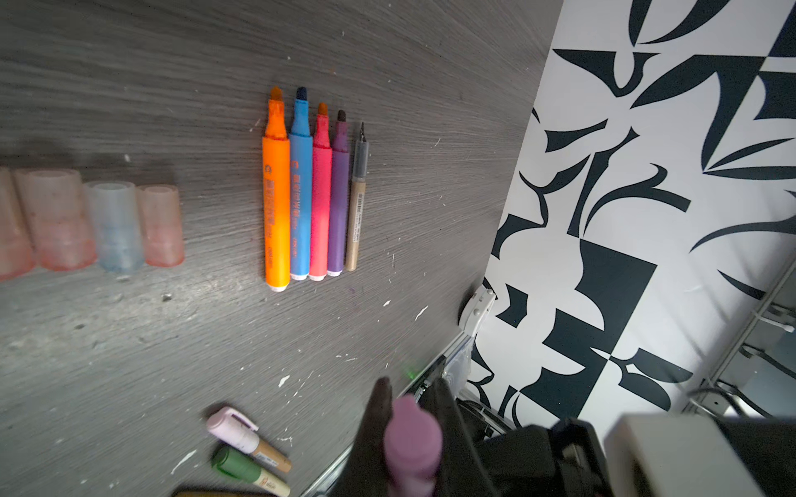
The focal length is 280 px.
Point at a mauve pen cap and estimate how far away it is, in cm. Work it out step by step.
Position in the image: (412, 434)
Edges: (384, 439), (441, 434)
Size in pixels = √((441 − 384)² + (439 − 434)²) = 57 px
Physical size ≈ 1.4 cm
Depth = focal length × physical size ÷ size in pixels = 280 × 1.4 ÷ 57 = 6.9 cm
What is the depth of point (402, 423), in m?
0.066
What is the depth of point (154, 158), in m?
0.132
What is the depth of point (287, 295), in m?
0.223
